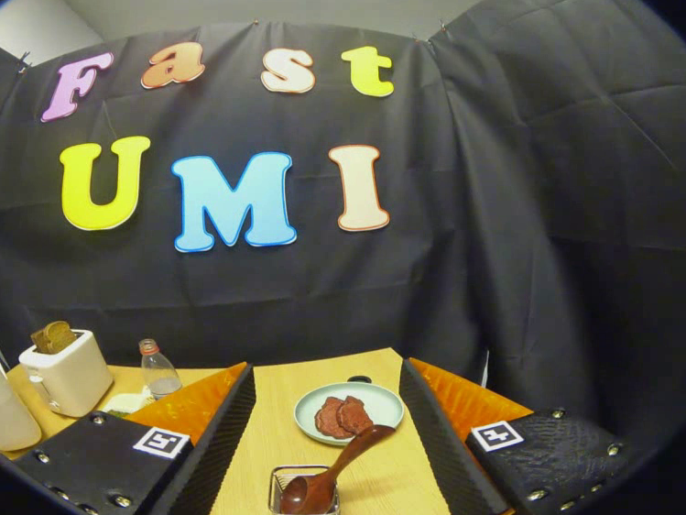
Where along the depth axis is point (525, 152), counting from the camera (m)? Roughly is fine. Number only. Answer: 0.67
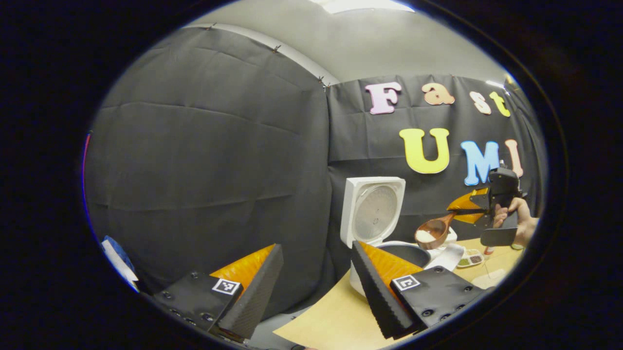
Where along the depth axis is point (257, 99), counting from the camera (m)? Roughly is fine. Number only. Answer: 0.69
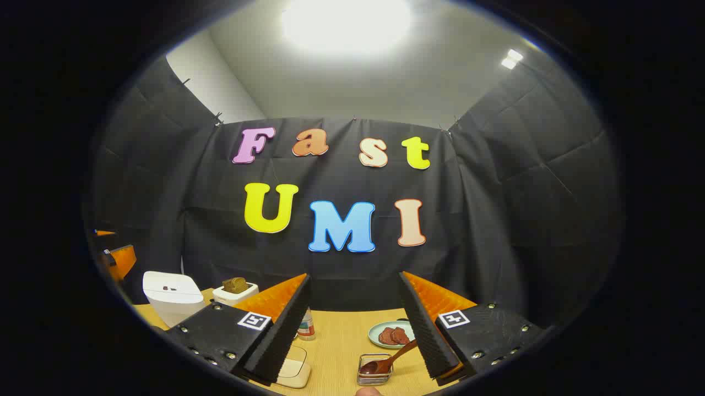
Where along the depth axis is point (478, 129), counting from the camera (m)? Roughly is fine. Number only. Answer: 0.85
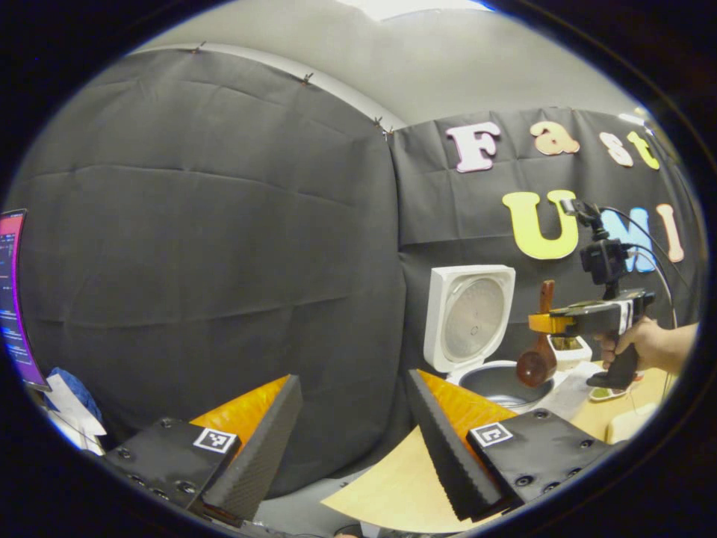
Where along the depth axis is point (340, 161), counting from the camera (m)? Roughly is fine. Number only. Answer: 0.94
